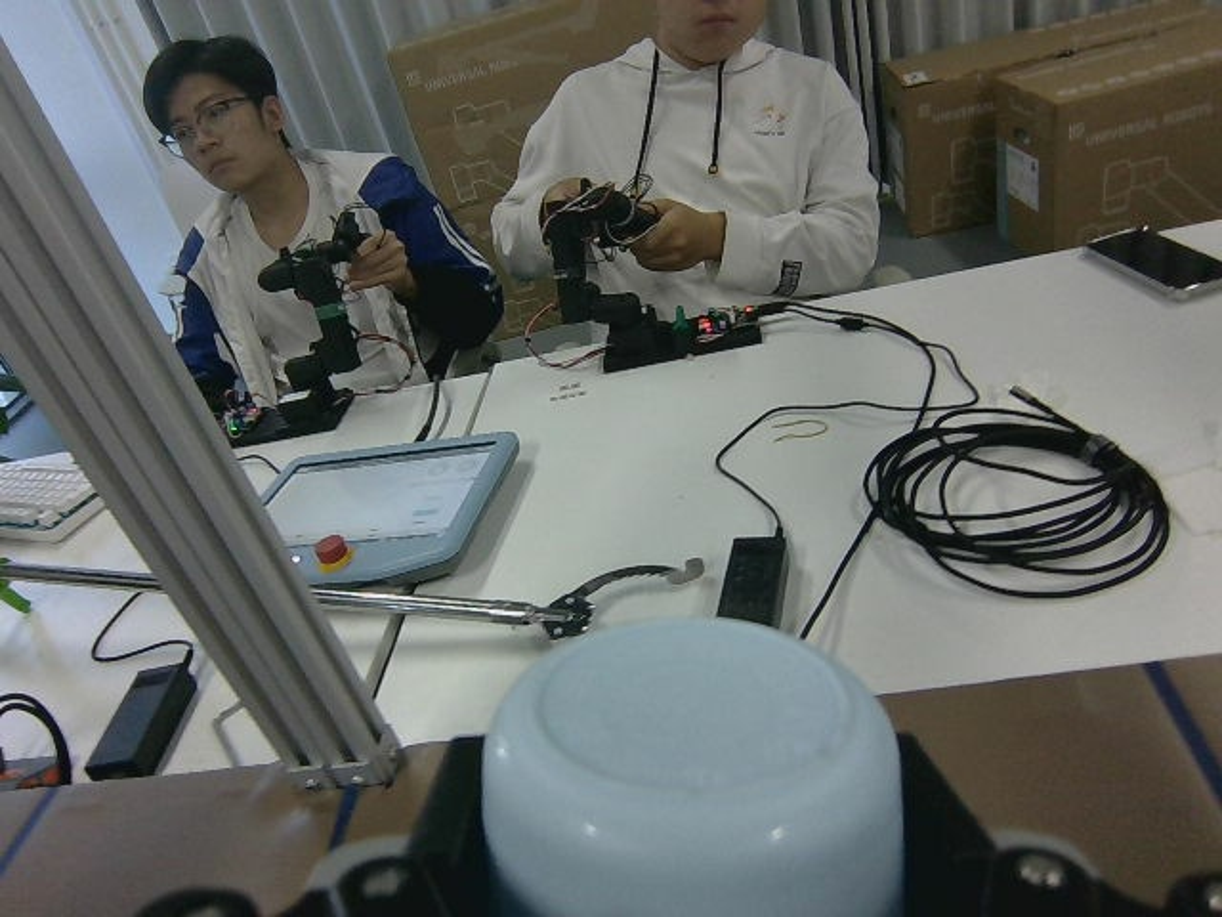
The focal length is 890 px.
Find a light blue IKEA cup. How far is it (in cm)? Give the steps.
Location: (680, 768)
Edge pixels: (484, 767), (898, 767)
Span in pixels = 898 - 484 = 414 px
True span ≈ 5.7 cm
Distance from the camera = focal length × true span / span in pixels = 890 × 5.7 / 414 = 12.3 cm
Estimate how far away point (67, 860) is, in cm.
56.8
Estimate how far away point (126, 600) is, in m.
0.940
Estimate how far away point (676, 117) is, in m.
1.340
